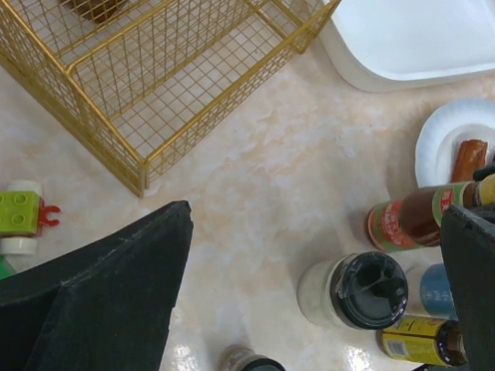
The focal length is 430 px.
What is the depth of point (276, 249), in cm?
44.4
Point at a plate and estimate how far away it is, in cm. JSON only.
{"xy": [470, 119], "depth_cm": 54.3}
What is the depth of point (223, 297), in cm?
41.2
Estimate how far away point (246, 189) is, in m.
0.451
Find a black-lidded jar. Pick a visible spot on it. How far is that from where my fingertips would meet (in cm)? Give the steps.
Where the fingertips would meet: pixel (311, 215), depth ≈ 14.9 cm
Black-lidded jar: pixel (352, 286), depth ≈ 34.1 cm
Ahead = object depth - fingertip depth = 34.1 - 14.9 = 19.2 cm
Right of the fingertips ≈ 3.3 cm
Down from the fingertips ≈ 8.1 cm
Total distance = √(ahead² + right² + down²) = √(19.2² + 3.3² + 8.1²) = 21.1 cm
